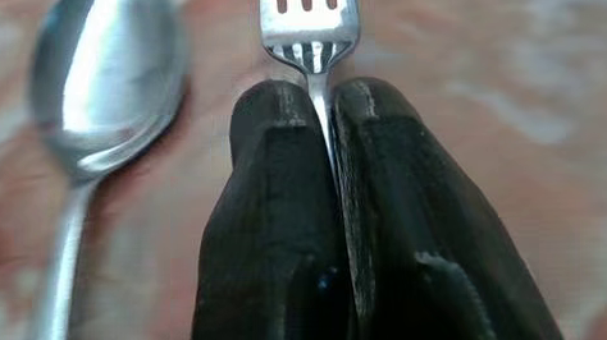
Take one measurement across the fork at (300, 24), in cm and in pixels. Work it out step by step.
Physical size ≈ 2.6 cm
Edges: (260, 27), (359, 22)
Size in the image = √((359 - 260)² + (27 - 22)²) = 99 px
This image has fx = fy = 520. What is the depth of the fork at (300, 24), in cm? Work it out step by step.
Distance = focal length × physical size / size in the image = 520 × 2.6 / 99 = 13.7 cm
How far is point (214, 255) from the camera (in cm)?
6.7
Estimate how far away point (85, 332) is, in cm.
10.0
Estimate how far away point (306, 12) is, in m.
0.14
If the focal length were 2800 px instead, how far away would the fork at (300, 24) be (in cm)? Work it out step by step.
Distance = focal length × physical size / size in the image = 2800 × 2.6 / 99 = 73.5 cm
